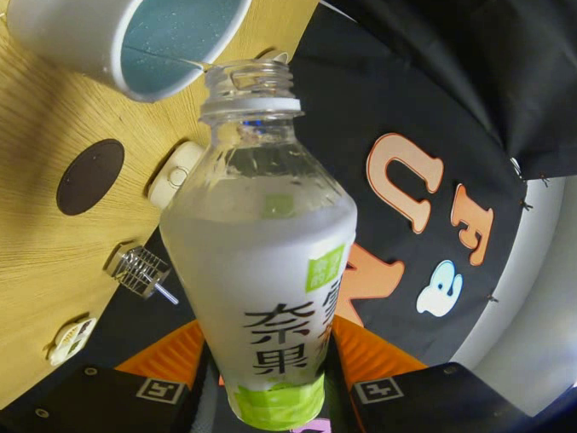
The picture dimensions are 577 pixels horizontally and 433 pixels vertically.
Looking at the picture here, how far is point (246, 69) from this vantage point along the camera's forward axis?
69mm

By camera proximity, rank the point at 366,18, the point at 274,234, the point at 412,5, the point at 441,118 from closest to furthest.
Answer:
the point at 274,234 → the point at 412,5 → the point at 366,18 → the point at 441,118

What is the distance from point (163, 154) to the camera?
364mm

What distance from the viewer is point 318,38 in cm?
74.1

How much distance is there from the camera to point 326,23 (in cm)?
74.5

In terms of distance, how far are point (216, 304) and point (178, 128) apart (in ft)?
1.151

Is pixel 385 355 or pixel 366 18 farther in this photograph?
pixel 366 18

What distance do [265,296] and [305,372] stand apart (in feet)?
0.195

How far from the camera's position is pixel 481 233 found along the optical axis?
3.160ft

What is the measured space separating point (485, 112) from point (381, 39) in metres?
0.547

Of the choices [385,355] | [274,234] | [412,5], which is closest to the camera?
[274,234]

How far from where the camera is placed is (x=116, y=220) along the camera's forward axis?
35.0 centimetres

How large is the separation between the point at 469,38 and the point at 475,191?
26.30 inches

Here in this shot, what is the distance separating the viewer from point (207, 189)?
0.244 ft

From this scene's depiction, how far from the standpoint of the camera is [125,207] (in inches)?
14.12

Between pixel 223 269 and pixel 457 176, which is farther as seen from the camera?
pixel 457 176

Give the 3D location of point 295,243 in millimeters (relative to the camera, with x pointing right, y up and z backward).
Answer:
(2, -7, -66)

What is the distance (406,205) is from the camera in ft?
2.677

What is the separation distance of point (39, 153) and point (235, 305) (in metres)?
0.190

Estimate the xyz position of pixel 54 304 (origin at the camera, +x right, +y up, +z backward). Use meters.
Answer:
(-0.330, -0.156, -0.275)

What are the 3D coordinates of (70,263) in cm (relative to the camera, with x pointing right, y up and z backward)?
(-27.9, -7.7, -27.6)

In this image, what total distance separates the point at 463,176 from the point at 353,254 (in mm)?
587

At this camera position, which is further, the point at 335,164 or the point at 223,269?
the point at 335,164
